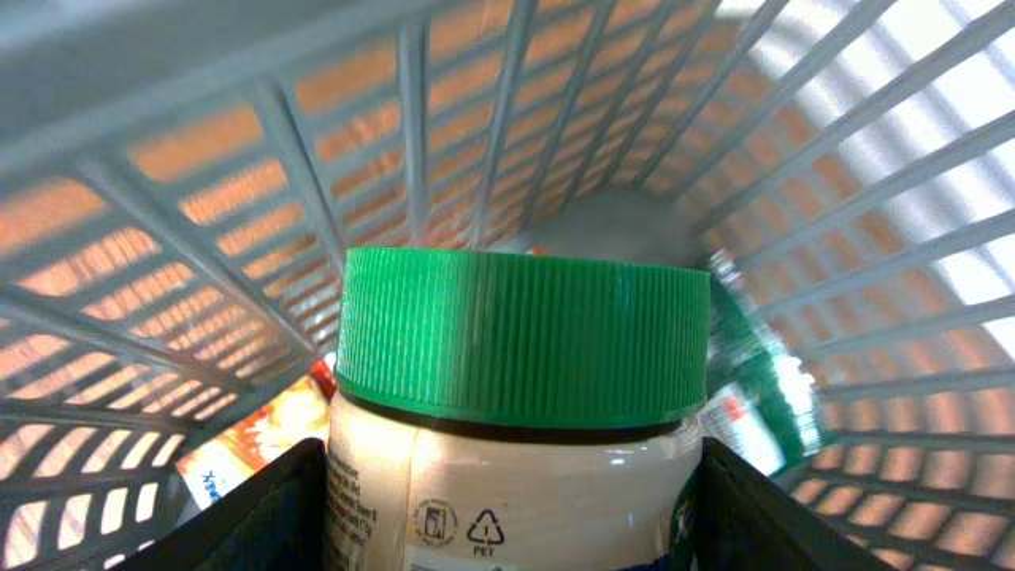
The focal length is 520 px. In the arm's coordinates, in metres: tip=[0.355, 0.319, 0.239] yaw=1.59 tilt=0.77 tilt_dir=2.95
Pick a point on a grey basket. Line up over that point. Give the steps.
Grey basket: at (241, 137)
Going straight down, the gripper lands at: (506, 468)
Gap right in the image ≈ -0.060 m
Gap up in the image ≈ 0.071 m
Image right, in the arm's axes = (cos(yaw), sin(yaw)) = (cos(1.59), sin(1.59)) = (-0.019, 1.000)
Image up, in the arm's axes = (-sin(yaw), cos(yaw)) = (-1.000, -0.019)
Move = gap right · image right + gap up · image up = -0.060 · (-0.019, 1.000) + 0.071 · (-1.000, -0.019) = (-0.070, -0.061) m
Goal = tip + move = (0.355, 0.319) + (-0.070, -0.061) = (0.285, 0.258) m
Distance to move = √((-0.070)² + (-0.061)²) = 0.093 m
Lined up before the move (within 0.02 m)? 0.093 ≥ 0.02, so no
